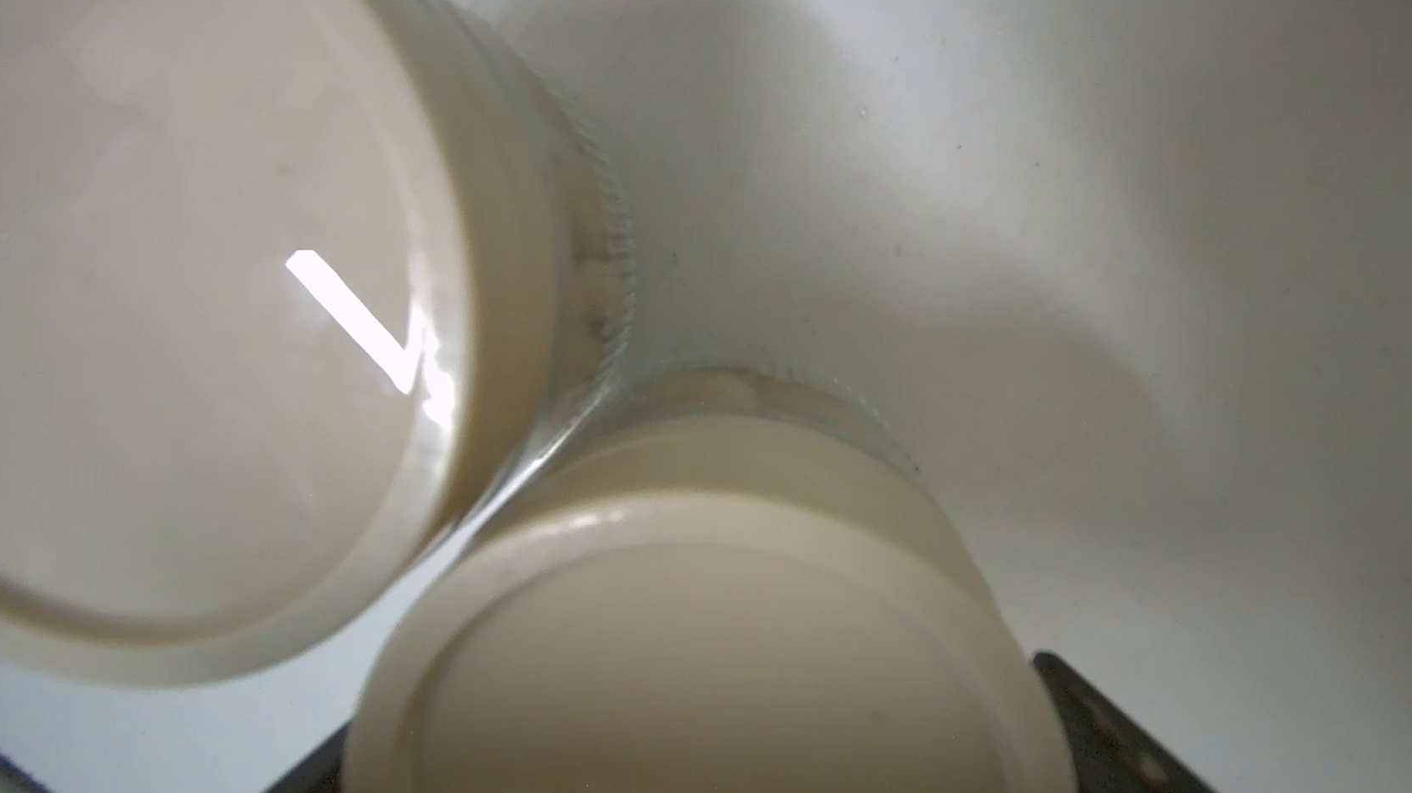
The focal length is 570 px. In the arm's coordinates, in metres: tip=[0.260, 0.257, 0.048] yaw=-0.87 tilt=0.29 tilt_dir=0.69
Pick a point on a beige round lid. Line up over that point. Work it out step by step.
Beige round lid: at (191, 330)
Where the gripper would land: (733, 559)
Gap right in the picture ≈ -0.055 m
Gap up in the picture ≈ 0.059 m
Picture right, in the arm's axes = (cos(yaw), sin(yaw)) = (cos(-0.87), sin(-0.87)) = (0.645, -0.764)
Picture up, in the arm's axes = (-sin(yaw), cos(yaw)) = (0.764, 0.645)
Move = gap right × picture right + gap up × picture up = -0.055 × (0.645, -0.764) + 0.059 × (0.764, 0.645) = (0.010, 0.080) m
Target = tip + move = (0.260, 0.257) + (0.010, 0.080) = (0.270, 0.337) m
Distance to move = √(0.010² + 0.080²) = 0.081 m
Lined up already (within 0.02 m)? 0.081 ≥ 0.02, so no
